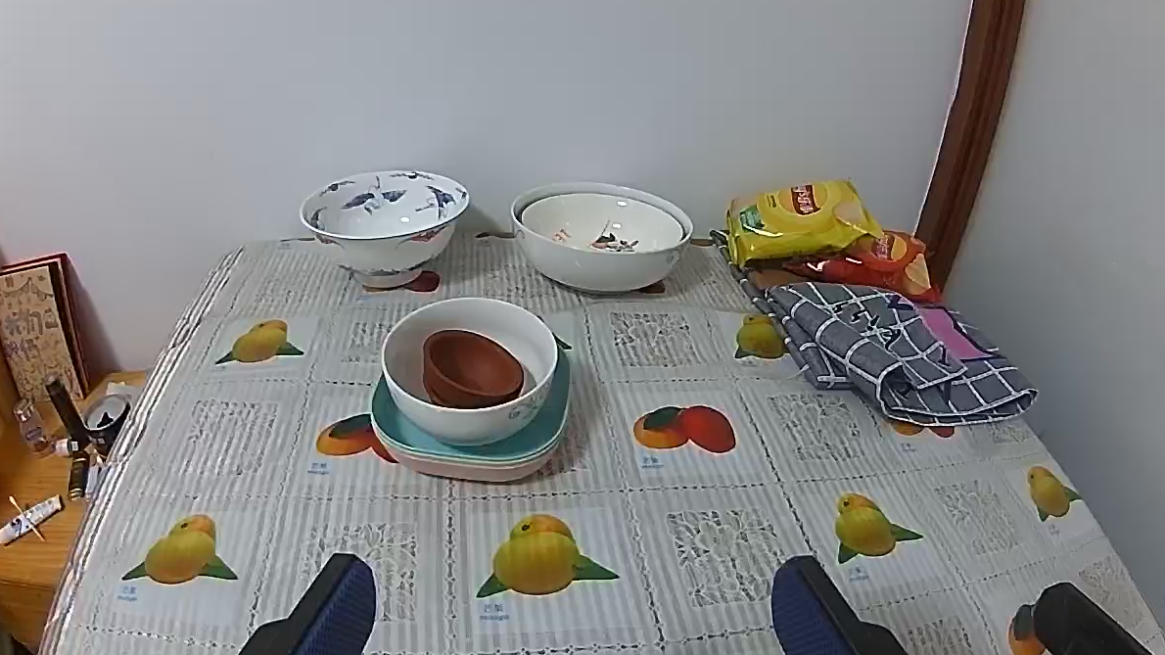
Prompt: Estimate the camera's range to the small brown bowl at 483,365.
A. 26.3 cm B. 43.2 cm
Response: B

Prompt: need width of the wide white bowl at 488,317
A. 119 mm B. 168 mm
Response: A

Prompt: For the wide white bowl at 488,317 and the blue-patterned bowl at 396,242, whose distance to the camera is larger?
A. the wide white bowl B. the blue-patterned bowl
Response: B

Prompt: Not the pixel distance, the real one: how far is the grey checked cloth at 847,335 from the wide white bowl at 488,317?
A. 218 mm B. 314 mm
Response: B

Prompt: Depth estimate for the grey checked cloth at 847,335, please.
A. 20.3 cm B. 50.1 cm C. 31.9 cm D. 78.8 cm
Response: B

